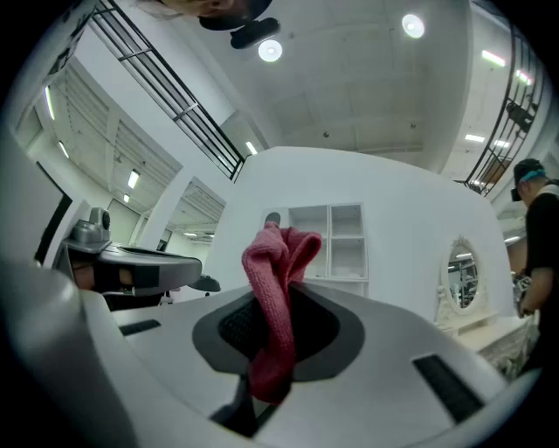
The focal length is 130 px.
<question>Is point (248, 101) more remote from the camera than the pink cloth at pixel (272, 262)?</question>
<answer>Yes</answer>
<question>Depth estimate for point (224, 111), please.</question>
<answer>Approximately 3.08m</answer>
<question>I need to know: is point (224, 136) nearer the camera than point (390, 178) is?</question>
<answer>No</answer>
<question>From the camera, how far is point (189, 248)?</question>
<answer>Approximately 5.23m</answer>
<question>What's the camera depth reading for point (226, 213)?</question>
<answer>Approximately 2.34m</answer>
<question>Point (212, 204) is how far from the camera?</question>
<answer>Approximately 2.93m</answer>
